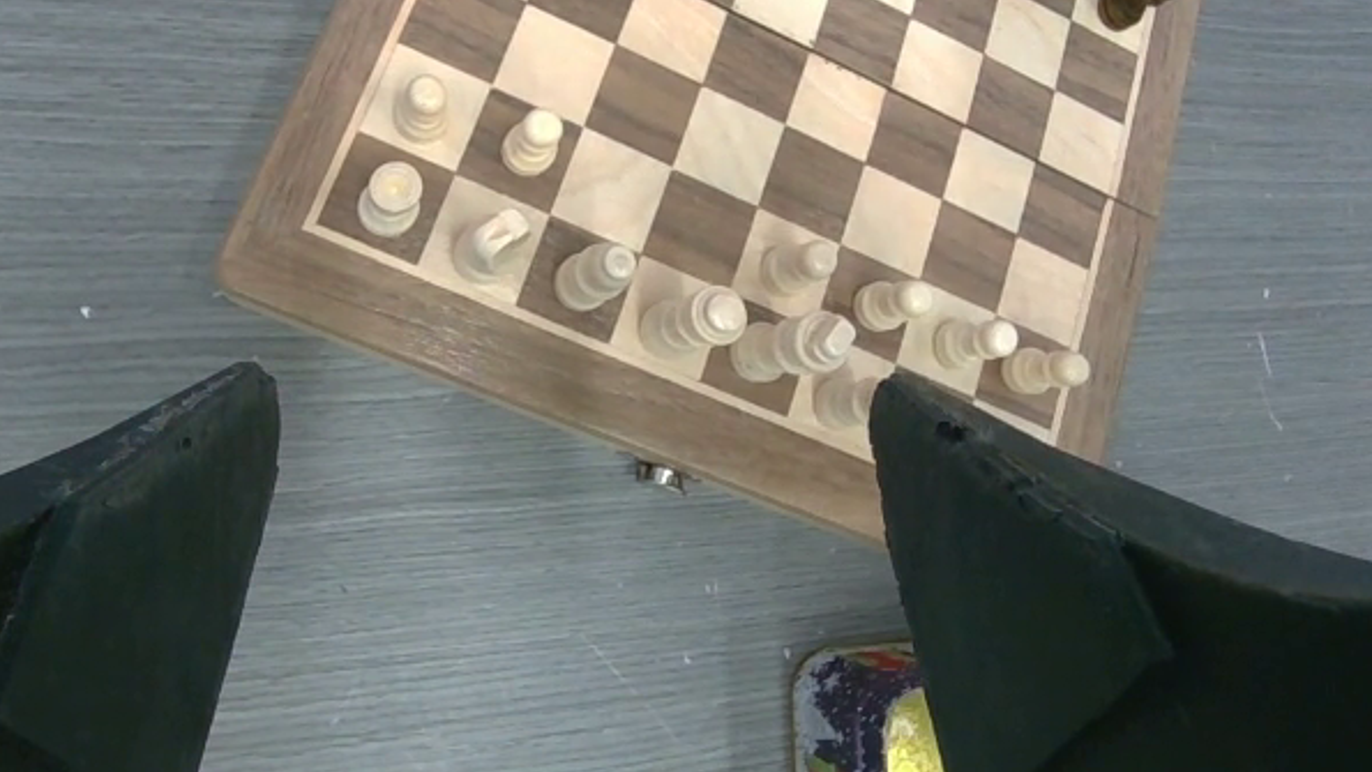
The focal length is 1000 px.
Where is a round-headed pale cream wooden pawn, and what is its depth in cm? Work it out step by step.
Position in the image: (1038, 372)
Edges: (1004, 371), (1089, 371)
Apparent span = 1089 - 1004 = 85 px
Physical span ≈ 2.8 cm
Depth = focal length * physical span / apparent span = 1000 * 2.8 / 85 = 32.9 cm
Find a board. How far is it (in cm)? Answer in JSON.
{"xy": [822, 74], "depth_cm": 33.2}
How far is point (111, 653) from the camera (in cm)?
9.7
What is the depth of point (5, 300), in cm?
28.1
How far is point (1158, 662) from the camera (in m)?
0.074
